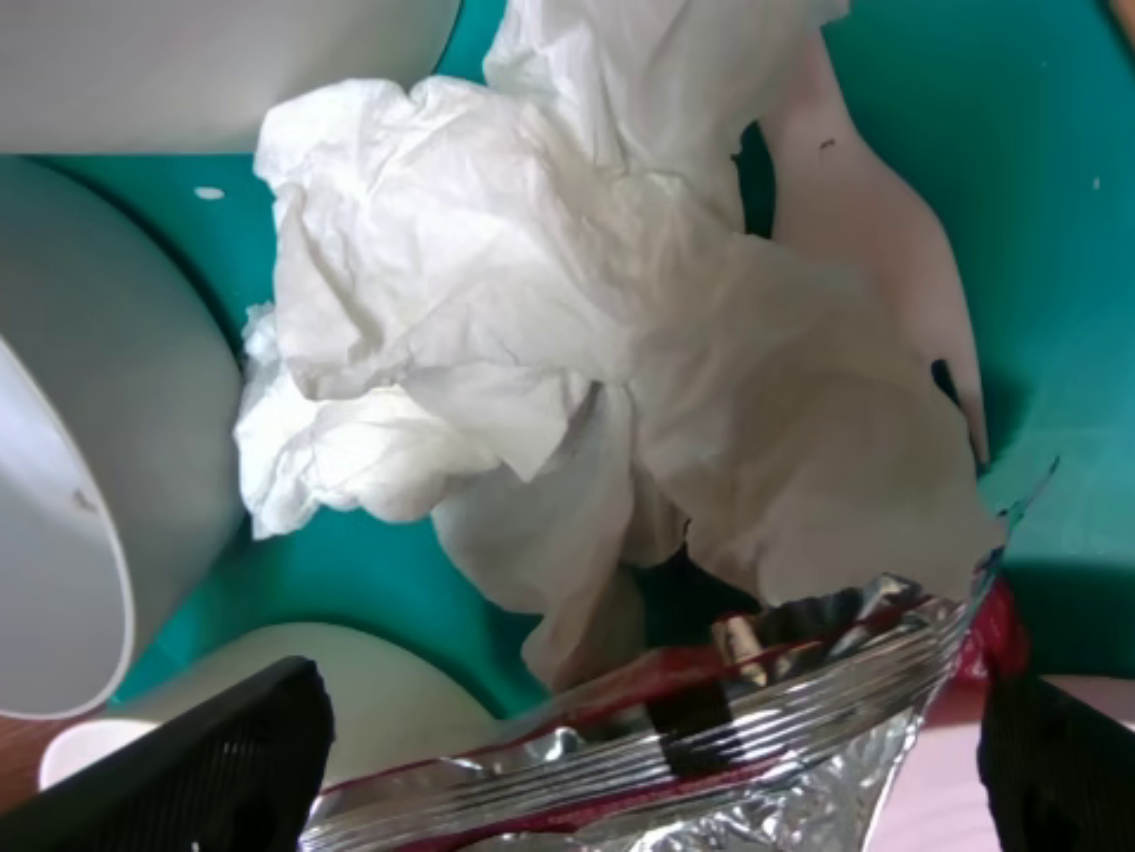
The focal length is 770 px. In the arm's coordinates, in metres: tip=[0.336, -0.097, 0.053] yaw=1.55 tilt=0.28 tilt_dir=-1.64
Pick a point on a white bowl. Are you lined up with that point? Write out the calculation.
White bowl: at (69, 377)
Going straight down, the gripper lands at: (650, 698)
Gap right in the picture ≈ -0.097 m
Gap up in the picture ≈ 0.027 m
Picture right, in the arm's axes = (cos(yaw), sin(yaw)) = (cos(1.55), sin(1.55)) = (0.021, 1.000)
Picture up, in the arm's axes = (-sin(yaw), cos(yaw)) = (-1.000, 0.021)
Move = gap right × picture right + gap up × picture up = -0.097 × (0.021, 1.000) + 0.027 × (-1.000, 0.021) = (-0.029, -0.096) m
Target = tip + move = (0.336, -0.097) + (-0.029, -0.096) = (0.307, -0.193) m
Distance to move = √((-0.029)² + (-0.096)²) = 0.100 m
Lined up (within 0.02 m)? 0.100 ≥ 0.02, so no
